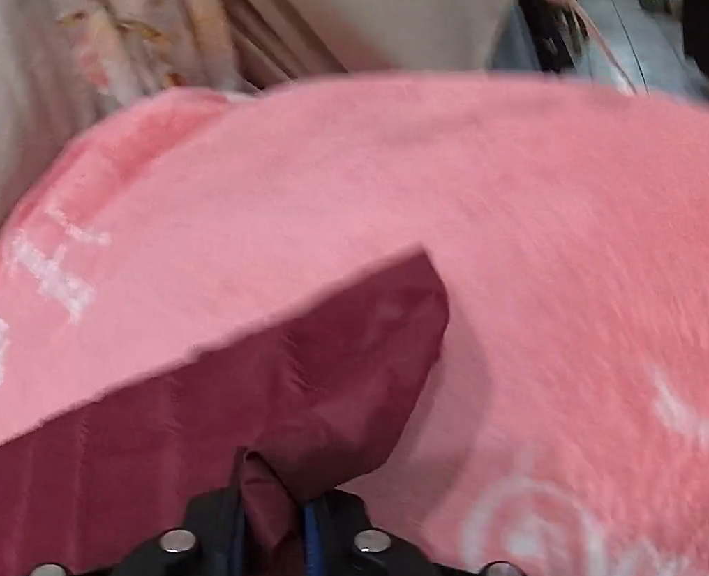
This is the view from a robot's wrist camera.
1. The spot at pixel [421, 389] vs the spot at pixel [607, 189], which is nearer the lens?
The spot at pixel [421, 389]
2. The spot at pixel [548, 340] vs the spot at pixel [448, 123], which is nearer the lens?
The spot at pixel [548, 340]
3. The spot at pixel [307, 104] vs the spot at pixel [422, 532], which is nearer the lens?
The spot at pixel [422, 532]
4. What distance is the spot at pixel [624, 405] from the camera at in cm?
11.5 cm
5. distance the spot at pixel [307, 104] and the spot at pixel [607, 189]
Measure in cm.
27.5 cm
